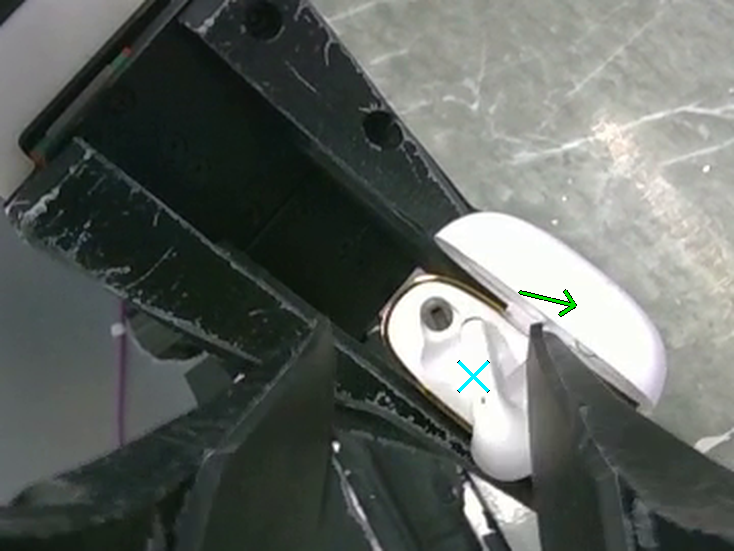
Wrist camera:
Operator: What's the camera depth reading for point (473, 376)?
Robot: 159 millimeters
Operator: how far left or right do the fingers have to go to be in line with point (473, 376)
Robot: right 9 millimeters
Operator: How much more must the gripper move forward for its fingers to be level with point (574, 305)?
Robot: 6 millimeters
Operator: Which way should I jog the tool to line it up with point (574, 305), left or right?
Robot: right
